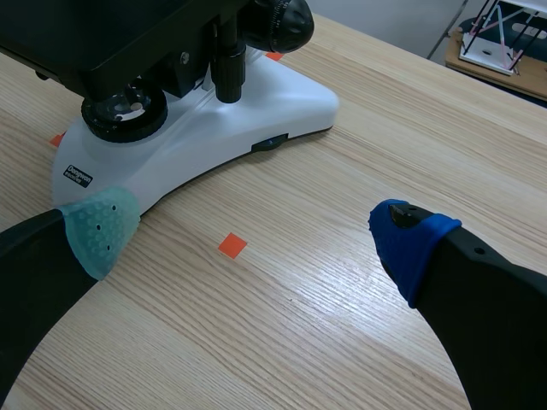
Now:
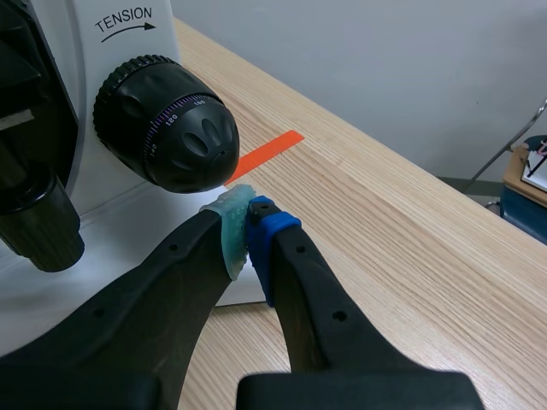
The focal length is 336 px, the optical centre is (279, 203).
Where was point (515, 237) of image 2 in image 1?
[458, 80]
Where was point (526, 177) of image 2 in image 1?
[463, 55]
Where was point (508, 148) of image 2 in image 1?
[446, 34]
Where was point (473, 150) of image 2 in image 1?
[417, 42]
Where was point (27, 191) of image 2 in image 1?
[235, 47]
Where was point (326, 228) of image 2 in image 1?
[339, 91]
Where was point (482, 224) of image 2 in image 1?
[437, 75]
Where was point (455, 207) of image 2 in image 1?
[418, 67]
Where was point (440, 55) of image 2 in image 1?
out of view
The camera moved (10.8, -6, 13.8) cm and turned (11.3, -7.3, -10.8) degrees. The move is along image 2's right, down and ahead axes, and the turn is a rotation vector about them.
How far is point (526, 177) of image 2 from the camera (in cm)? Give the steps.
Match in image 1: (463, 55)
Lens distortion: too large to triangulate
Estimated depth ~ 78.9 cm
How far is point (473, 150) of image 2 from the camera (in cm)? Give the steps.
Match in image 1: (417, 42)
Lens distortion: small
Corrected for the turn = (417, 42) rotated by (-11.3, 7.3, 10.8) degrees = (481, 141)
Disparity in y = 141 - 150 = -9 px, too small to triangulate
Estimated depth ~ 114.7 cm
